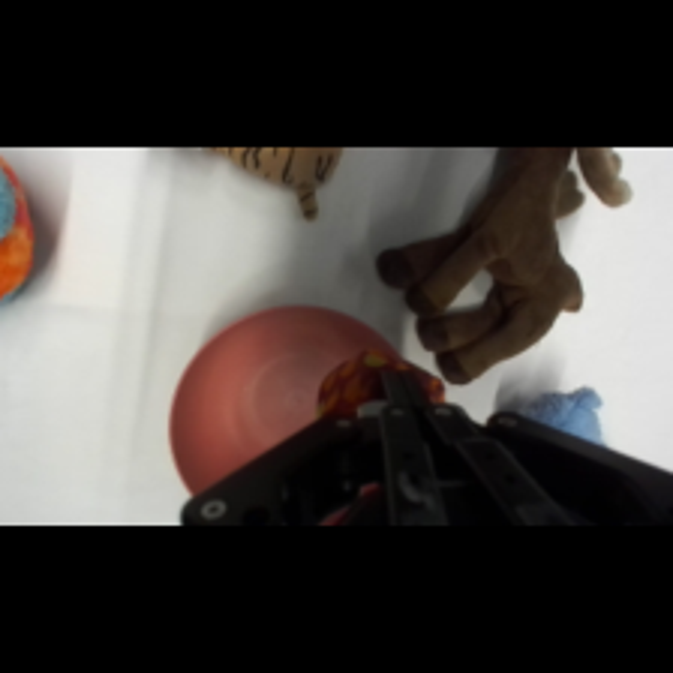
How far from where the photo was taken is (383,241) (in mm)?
298

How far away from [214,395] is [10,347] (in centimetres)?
17.1

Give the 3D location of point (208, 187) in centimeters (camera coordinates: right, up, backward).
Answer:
(-9.9, 11.9, -28.0)

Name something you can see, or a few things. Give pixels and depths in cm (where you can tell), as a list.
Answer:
- bowl (256, 407): 30.9 cm
- speckled red ball (347, 386)

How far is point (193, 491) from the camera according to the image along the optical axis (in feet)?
0.853

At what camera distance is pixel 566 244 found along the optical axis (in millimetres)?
310

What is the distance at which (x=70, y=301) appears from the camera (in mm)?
288

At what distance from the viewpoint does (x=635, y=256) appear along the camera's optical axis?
1.038 ft

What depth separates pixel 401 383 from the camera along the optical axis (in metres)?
0.139

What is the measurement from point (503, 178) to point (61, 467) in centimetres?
42.5

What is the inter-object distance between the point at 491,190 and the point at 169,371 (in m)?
0.290

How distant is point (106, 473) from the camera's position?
1.034ft

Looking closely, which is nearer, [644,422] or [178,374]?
[178,374]

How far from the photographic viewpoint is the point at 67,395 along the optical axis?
301 millimetres

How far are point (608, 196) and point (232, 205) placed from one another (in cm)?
26.6

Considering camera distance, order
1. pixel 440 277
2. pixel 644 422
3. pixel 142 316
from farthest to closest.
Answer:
pixel 644 422 > pixel 142 316 > pixel 440 277

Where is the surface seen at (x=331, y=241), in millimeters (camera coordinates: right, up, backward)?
(-5, 81, -295)

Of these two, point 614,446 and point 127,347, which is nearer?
point 127,347
